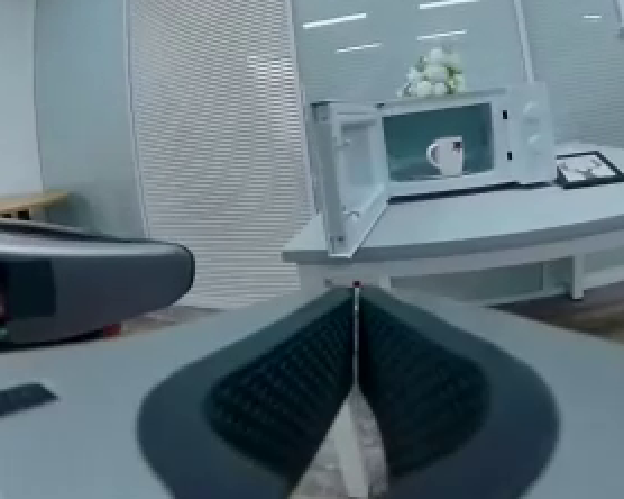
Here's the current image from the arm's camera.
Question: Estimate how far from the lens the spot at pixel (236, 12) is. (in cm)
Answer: 143.8cm.

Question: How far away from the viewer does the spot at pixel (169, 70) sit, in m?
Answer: 1.667m.

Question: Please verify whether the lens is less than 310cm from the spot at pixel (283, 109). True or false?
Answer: True.

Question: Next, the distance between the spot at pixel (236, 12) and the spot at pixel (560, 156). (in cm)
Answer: 161.4cm.

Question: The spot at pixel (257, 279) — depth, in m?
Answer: 1.939m.

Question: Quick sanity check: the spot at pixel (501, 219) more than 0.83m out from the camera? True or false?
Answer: False.

